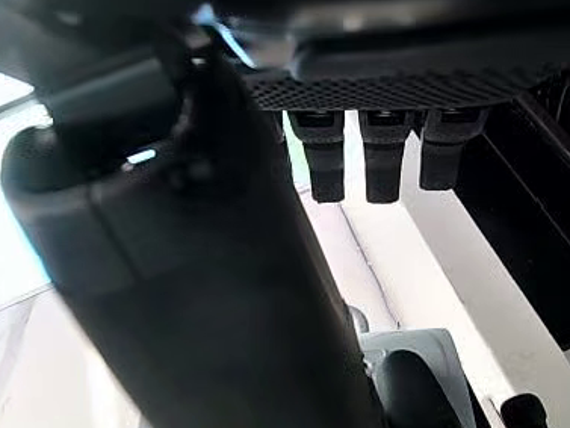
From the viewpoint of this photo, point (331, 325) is 2.6 inches away.
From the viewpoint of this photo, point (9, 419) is 37.9 inches away.
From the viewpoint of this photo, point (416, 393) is 4.7 inches away.
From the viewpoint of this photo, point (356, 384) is 2.8 inches away.
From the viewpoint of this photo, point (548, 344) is 9.9 inches away.
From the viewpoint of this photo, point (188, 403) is 2.4 inches away.
